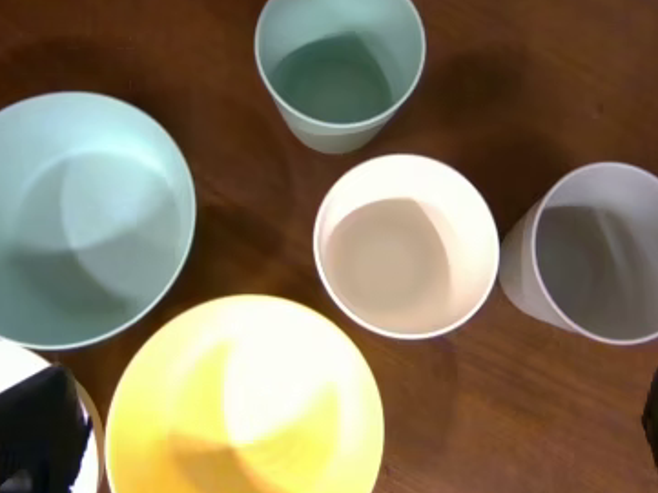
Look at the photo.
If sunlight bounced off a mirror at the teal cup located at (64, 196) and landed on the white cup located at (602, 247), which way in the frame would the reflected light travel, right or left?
right
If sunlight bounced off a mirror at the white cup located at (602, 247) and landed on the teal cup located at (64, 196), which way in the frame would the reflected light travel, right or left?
left
